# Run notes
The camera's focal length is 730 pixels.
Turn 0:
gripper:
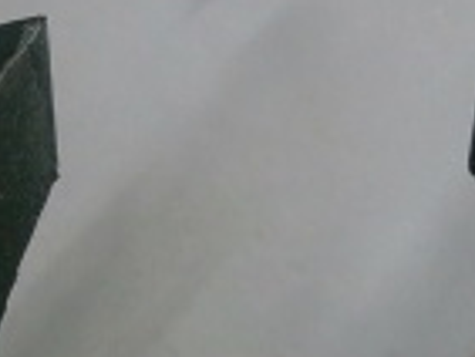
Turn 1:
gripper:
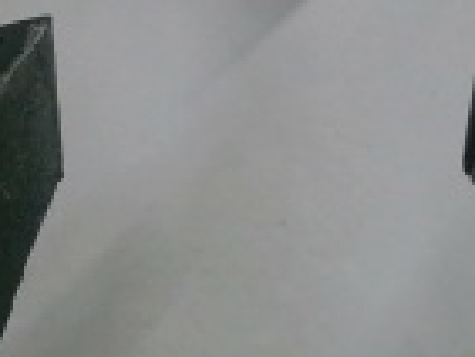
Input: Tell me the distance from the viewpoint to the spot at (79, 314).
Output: 14.4cm.
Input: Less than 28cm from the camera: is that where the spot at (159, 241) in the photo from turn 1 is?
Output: Yes.
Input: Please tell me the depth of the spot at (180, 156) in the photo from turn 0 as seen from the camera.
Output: 15.0cm.
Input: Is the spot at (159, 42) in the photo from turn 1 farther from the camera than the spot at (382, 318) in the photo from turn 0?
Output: Yes.
